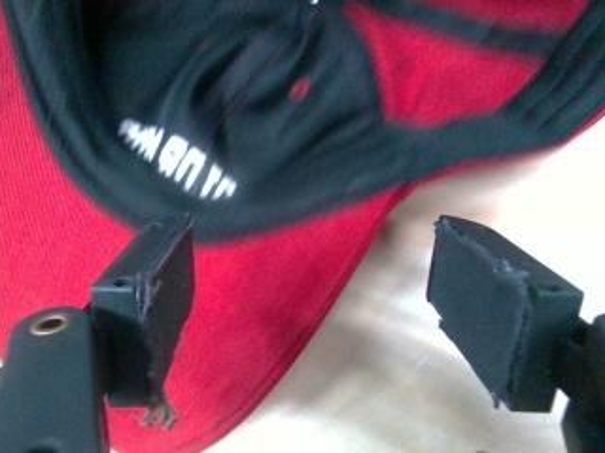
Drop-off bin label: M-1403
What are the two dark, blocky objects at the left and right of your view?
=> They are the fingers of your gripper.
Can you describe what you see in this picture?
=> A blurry close-up shows a red and black fabric item, which looks like a cap, with white lettering on its black band, lying on a pale surface between two dark gripper fingers.
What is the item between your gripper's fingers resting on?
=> It is resting on a pale, light-coloured surface.
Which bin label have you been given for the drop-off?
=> M-1403
Depth estimate for the point at <14, 227>, please. (Unit: m) A rough figure will do.
=> ~0.20 m.
